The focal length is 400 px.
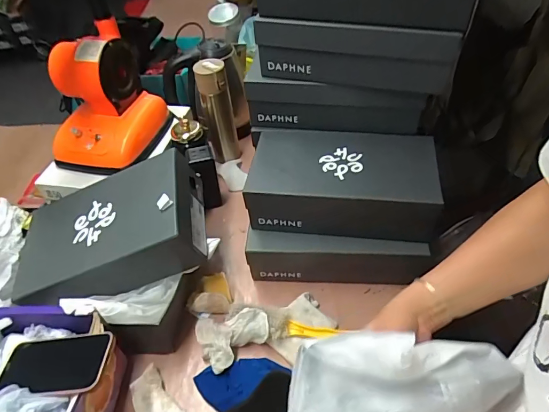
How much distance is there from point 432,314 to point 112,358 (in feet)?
1.448

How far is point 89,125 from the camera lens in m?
0.772

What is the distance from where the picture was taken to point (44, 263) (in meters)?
0.632

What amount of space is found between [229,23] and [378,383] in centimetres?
107.6

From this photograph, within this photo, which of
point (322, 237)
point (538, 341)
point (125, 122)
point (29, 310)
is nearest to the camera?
point (538, 341)

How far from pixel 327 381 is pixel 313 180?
12.73 inches

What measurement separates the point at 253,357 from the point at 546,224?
17.09 inches

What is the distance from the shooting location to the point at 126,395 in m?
0.598

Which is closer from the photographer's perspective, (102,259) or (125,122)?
(102,259)

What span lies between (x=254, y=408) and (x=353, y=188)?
340 mm

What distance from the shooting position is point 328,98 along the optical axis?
26.61 inches

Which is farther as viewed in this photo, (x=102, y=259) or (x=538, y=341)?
(x=102, y=259)

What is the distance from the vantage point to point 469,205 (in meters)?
1.031

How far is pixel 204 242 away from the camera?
25.37 inches

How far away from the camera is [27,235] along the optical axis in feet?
2.284

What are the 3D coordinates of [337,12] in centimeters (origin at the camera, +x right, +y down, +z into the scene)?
(8.6, -26.6, 55.3)

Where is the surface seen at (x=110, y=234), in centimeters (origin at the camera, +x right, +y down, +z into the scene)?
(-24.7, 4.3, 61.0)

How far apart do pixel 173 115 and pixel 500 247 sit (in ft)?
2.342

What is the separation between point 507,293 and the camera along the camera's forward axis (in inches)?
17.24

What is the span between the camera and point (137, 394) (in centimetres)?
59.4

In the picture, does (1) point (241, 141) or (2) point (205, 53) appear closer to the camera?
(2) point (205, 53)

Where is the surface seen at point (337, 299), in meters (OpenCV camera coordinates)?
(0.109, 0.162, 0.697)

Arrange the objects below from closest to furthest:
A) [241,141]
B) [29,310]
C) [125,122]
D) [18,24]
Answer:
1. [29,310]
2. [125,122]
3. [241,141]
4. [18,24]
